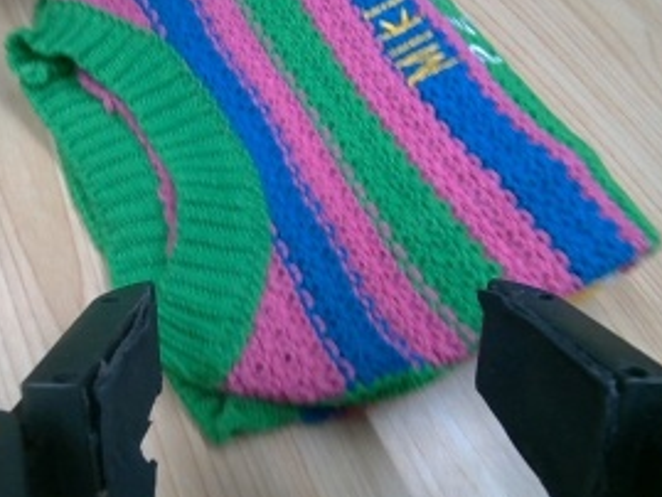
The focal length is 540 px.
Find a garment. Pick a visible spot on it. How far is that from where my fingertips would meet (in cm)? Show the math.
Where the fingertips would meet: pixel (317, 308), depth: about 11.2 cm
Garment: pixel (345, 190), depth: about 14.1 cm
Forward = object depth - fingertip depth = 14.1 - 11.2 = 2.9 cm
Right of the fingertips: about 1.0 cm
Down from the fingertips: about -2.9 cm
Total distance = sqrt(forward^2 + right^2 + down^2) = sqrt(2.9^2 + 1.0^2 + (-2.9)^2) = 4.2 cm
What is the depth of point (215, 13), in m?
0.16
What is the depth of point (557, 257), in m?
0.13
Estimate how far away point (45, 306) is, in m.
0.14
